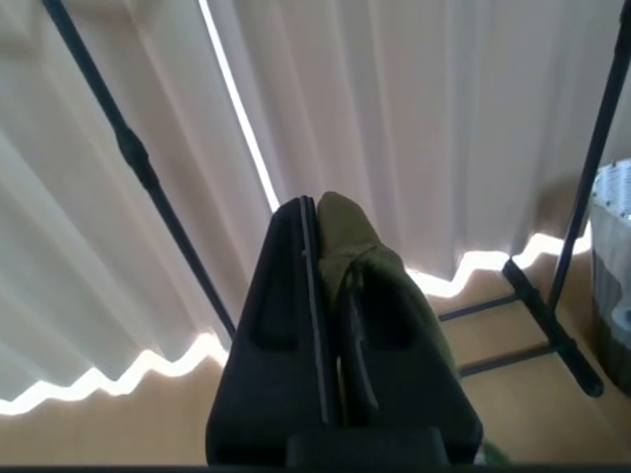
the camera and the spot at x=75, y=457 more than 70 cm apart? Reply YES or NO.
YES

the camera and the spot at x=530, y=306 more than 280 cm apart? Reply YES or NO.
NO

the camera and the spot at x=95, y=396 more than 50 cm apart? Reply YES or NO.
YES

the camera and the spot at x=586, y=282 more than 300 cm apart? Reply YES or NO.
NO

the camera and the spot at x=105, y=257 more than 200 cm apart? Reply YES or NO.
NO

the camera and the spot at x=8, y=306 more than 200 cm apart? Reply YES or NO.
NO

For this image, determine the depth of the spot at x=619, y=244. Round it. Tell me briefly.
I'd estimate 84 cm.

